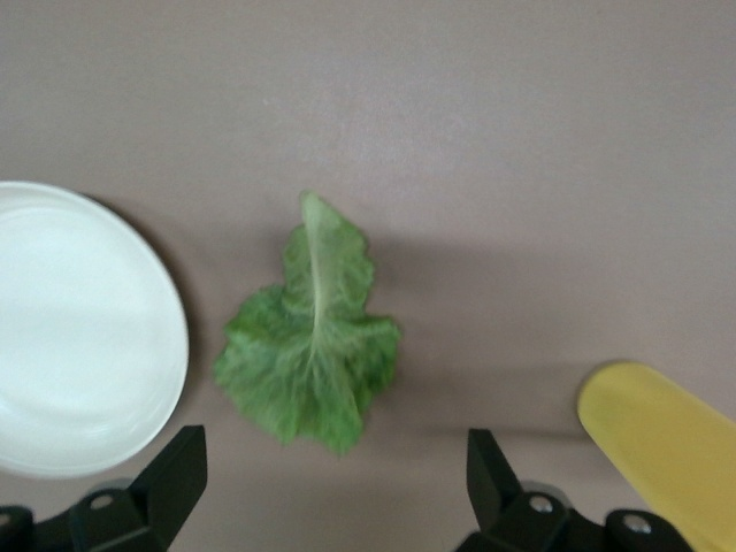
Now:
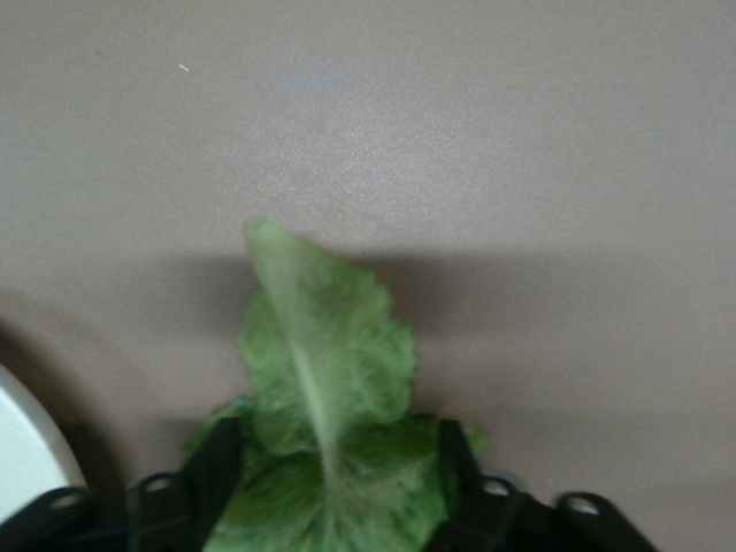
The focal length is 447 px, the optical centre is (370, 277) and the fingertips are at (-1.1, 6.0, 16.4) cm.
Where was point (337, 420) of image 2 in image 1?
[326, 300]
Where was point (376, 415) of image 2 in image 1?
[347, 303]
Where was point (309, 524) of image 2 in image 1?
[301, 353]
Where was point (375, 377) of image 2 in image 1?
[349, 281]
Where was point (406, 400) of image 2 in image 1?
[364, 299]
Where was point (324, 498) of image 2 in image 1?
[311, 340]
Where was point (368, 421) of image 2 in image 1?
[342, 305]
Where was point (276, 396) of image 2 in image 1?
[297, 284]
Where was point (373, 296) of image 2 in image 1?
[355, 240]
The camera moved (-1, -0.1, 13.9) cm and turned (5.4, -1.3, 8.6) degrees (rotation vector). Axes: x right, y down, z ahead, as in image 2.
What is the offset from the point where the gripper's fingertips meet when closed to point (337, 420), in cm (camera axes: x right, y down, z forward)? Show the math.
In image 1: (326, 300)
Lens distortion: small
Corrected for the turn = (326, 300) rotated by (-5.4, 1.3, -8.6) degrees = (343, 348)
Disparity in y = 348 - 420 = -72 px
Pixels from centre = 348 - 277 = 71 px
Depth = (focal length * move down - pixels from centre * move ahead) / disparity = (447 * (-0.1) - 71 * 13.9) / (-72) = (-44.7 - 986.9) / (-72) = -1031.6 / (-72) = 14.3 cm
Right of the camera = (x - centre x) * depth / focal length = (337 - 370) * 14.3 / 447 = -1.1 cm
Down from the camera = (y - centre y) * depth / focal length = (420 - 277) * 14.3 / 447 = 4.6 cm
Offset = (right, down, depth) - fingertips = (-1.1, 4.6, 14.3) - (-1.1, 6.0, 16.4) = (0.0, -1.4, -2.1) cm
If I closed now, would that point be between the fingertips? maybe
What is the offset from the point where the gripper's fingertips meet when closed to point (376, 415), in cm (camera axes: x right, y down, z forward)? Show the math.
In image 1: (347, 303)
Lens distortion: small
Corrected for the turn = (347, 303) rotated by (-5.4, 1.3, -8.6) degrees = (364, 348)
Disparity in y = 348 - 415 = -67 px
Pixels from centre = 348 - 277 = 71 px
Depth = (focal length * move down - pixels from centre * move ahead) / disparity = (447 * (-0.1) - 71 * 13.9) / (-67) = (-44.7 - 986.9) / (-67) = -1031.6 / (-67) = 15.4 cm
Right of the camera = (x - centre x) * depth / focal length = (376 - 370) * 15.4 / 447 = 0.2 cm
Down from the camera = (y - centre y) * depth / focal length = (415 - 277) * 15.4 / 447 = 4.8 cm
Offset = (right, down, depth) - fingertips = (0.2, 4.8, 15.4) - (-1.1, 6.0, 16.4) = (1.3, -1.2, -1.0) cm
If I closed now, would that point be between the fingertips? maybe
